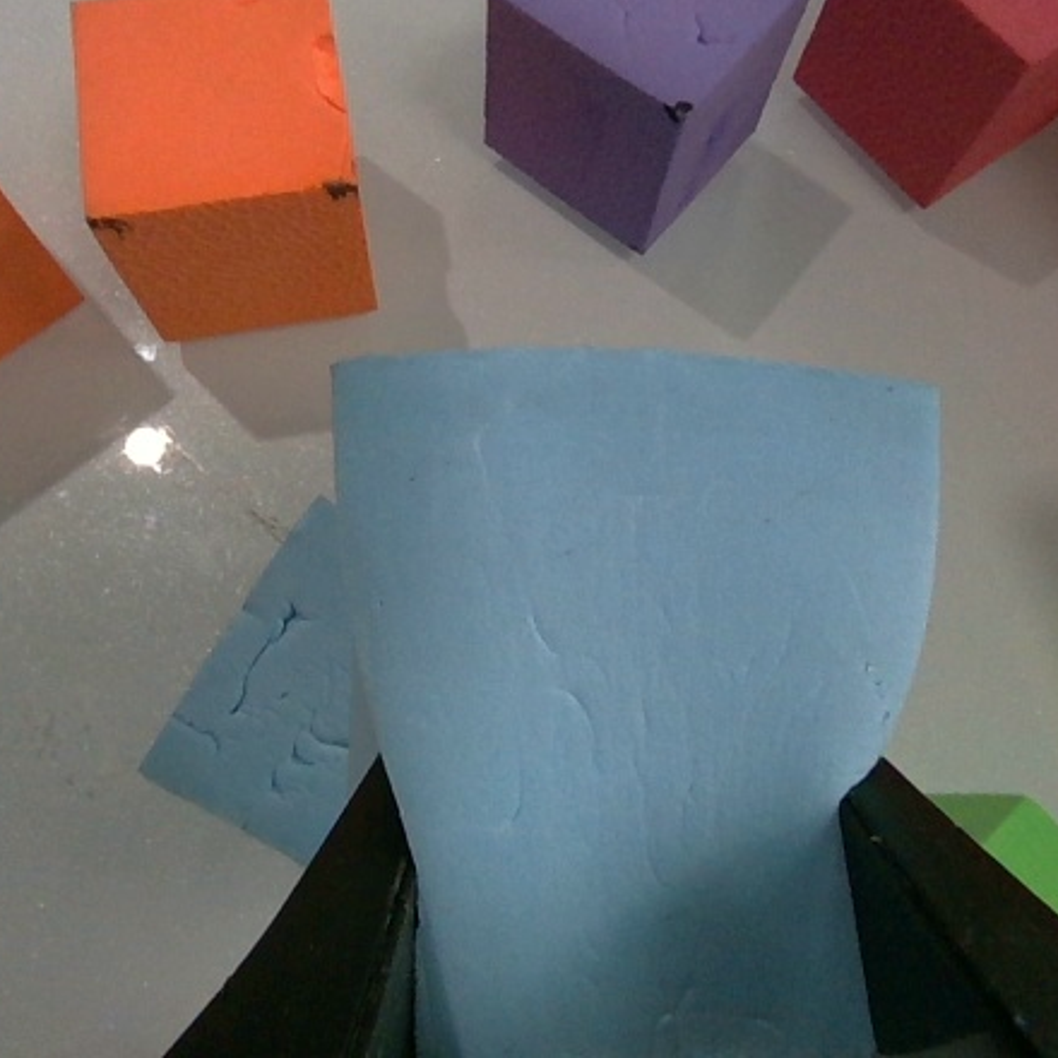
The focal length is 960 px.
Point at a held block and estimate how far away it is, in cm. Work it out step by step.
Pixel: (638, 674)
Endpoints: (369, 703), (902, 703)
Size in the image = 902 - 369 = 533 px
True size ≈ 4.6 cm
Distance from the camera = focal length · true size / size in the image = 960 · 4.6 / 533 = 8.3 cm
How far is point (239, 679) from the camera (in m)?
0.173
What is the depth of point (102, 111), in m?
0.210
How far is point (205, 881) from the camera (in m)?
0.219
